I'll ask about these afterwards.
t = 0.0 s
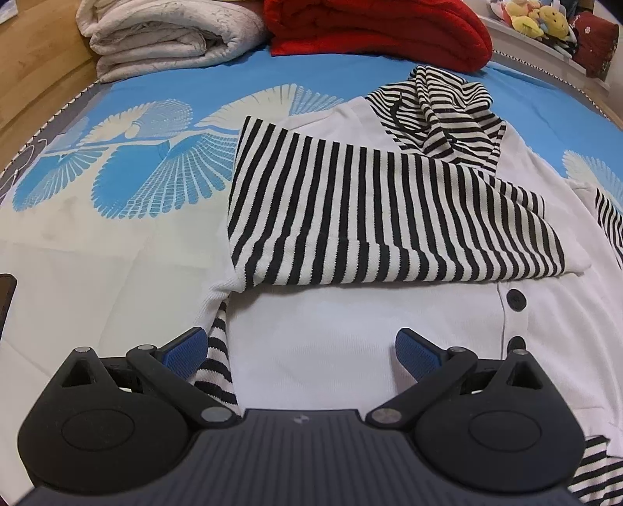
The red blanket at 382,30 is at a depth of 0.506 m.
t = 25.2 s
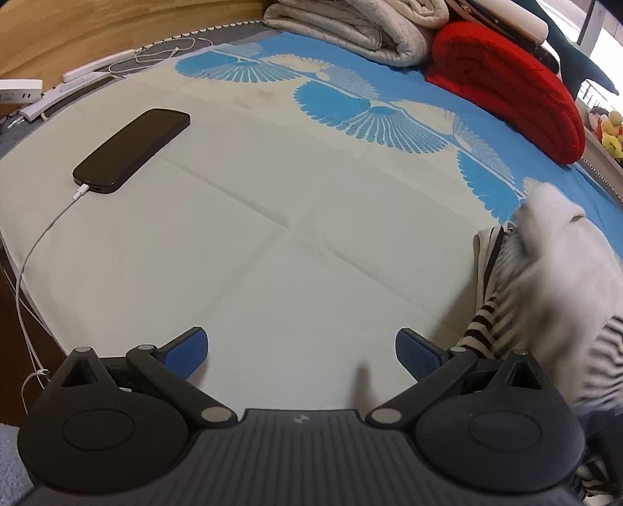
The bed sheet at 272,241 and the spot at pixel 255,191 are 0.065 m apart.
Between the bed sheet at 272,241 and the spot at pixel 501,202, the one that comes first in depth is the bed sheet at 272,241.
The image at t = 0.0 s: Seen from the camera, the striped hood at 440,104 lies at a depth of 0.339 m.
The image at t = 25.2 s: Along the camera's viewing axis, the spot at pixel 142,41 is 0.501 m out.
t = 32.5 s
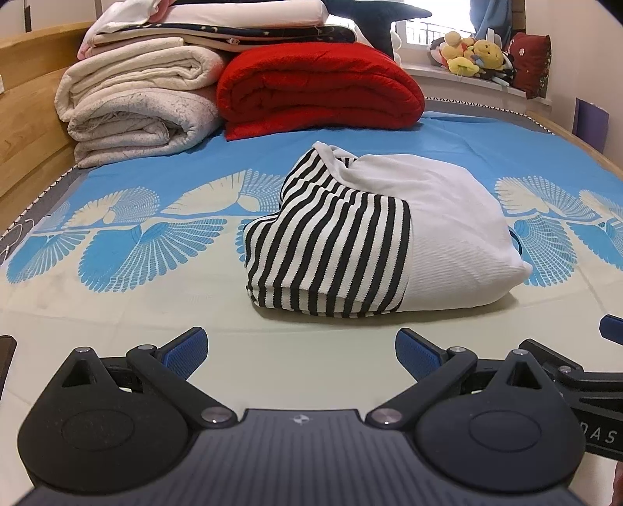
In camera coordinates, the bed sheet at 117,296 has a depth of 0.329 m.
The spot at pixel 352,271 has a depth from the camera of 0.257 m.
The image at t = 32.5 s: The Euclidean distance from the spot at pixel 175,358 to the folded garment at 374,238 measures 0.206 m.
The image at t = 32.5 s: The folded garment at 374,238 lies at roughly 0.263 m from the camera.
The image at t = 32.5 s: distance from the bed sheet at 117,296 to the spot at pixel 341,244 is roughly 0.300 m
